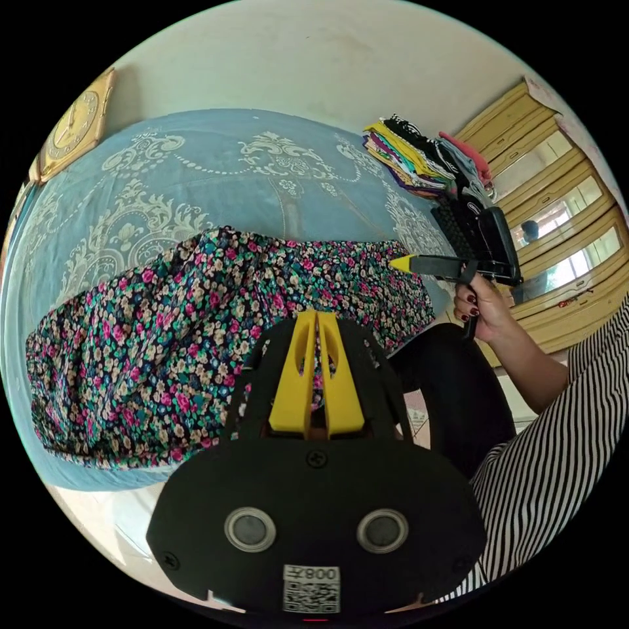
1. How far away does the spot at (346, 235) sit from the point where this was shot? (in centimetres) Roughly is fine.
about 42 cm
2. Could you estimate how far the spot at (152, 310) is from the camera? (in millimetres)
about 198 mm
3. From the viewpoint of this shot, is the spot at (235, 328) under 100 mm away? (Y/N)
N
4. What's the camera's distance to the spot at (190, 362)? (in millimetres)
about 212 mm
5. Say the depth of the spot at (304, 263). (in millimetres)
about 317 mm
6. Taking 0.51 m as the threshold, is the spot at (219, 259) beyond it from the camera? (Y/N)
N
